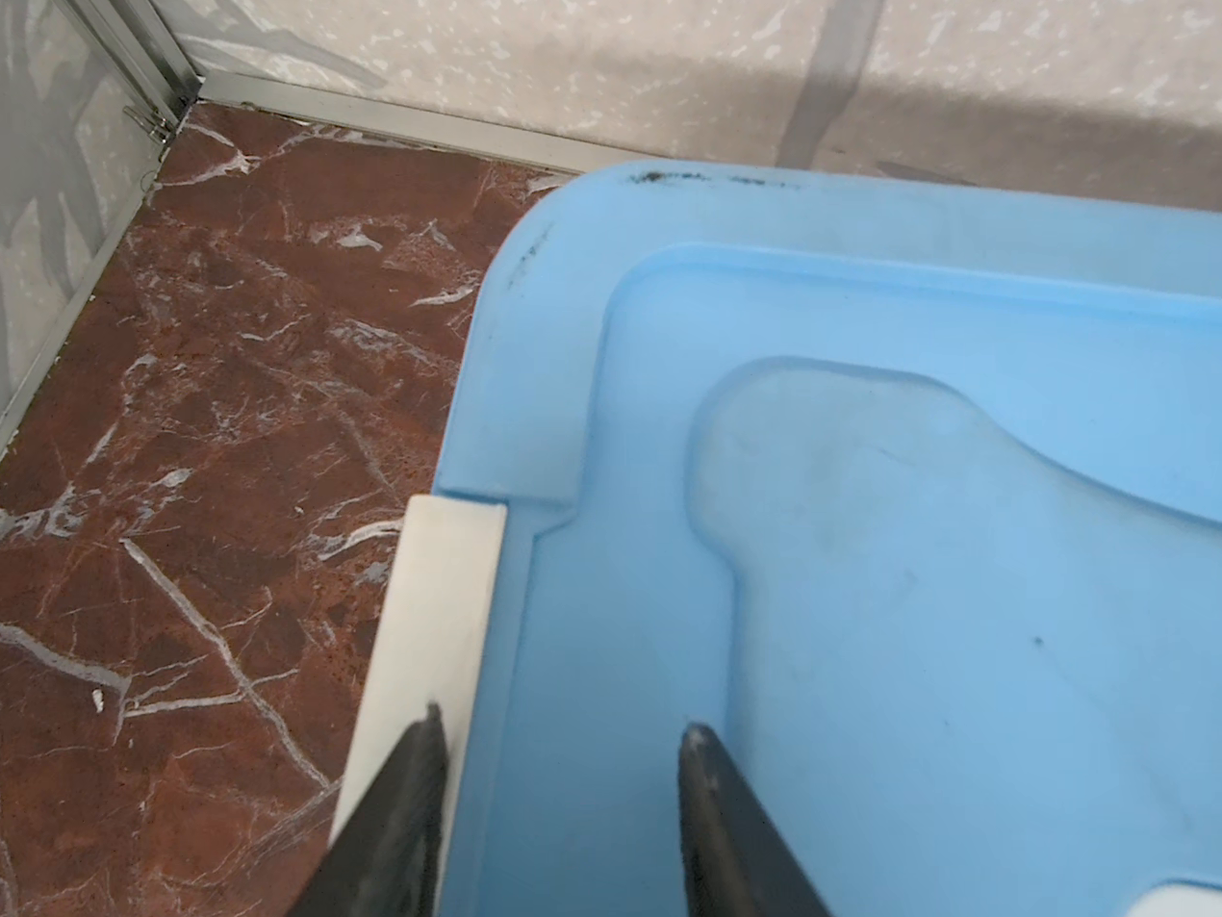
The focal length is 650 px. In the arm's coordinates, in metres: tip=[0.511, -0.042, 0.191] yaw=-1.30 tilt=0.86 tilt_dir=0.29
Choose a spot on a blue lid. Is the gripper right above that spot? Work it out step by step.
Blue lid: at (991, 495)
Spot straight below the gripper: (556, 765)
Offset right in the image ≈ 0.074 m
Offset up in the image ≈ 0.038 m
Image right, in the arm's axes = (cos(yaw), sin(yaw)) = (cos(-1.30), sin(-1.30)) = (0.267, -0.964)
Image up, in the arm's axes = (-sin(yaw), cos(yaw)) = (0.964, 0.267)
Move = offset right × image right + offset up × image up = 0.074 × (0.267, -0.964) + 0.038 × (0.964, 0.267) = (0.056, -0.061) m
New position = tip + move = (0.511, -0.042) + (0.056, -0.061) = (0.567, -0.103) m
Length of the move = √(0.056² + (-0.061)²) = 0.083 m
Lined up (within 0.02 m)? 0.083 ≥ 0.02, so no
